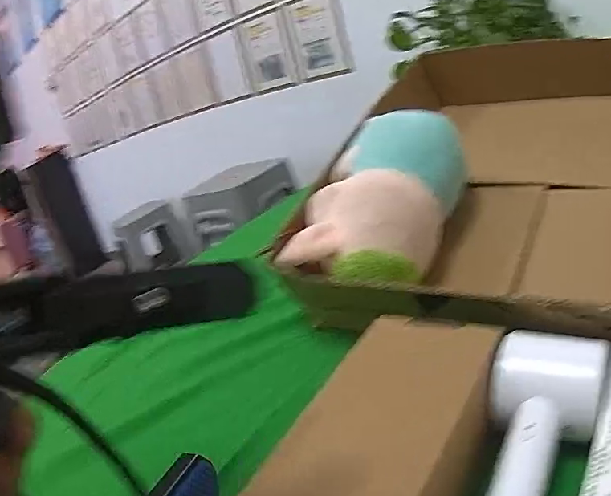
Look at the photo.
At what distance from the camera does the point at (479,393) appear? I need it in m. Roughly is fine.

0.20

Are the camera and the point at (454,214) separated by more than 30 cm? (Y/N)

Y

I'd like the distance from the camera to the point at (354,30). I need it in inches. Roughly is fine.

58

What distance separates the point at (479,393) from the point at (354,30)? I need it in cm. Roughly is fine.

149

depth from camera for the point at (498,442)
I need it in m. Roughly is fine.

0.21

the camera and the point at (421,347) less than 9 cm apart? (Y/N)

N

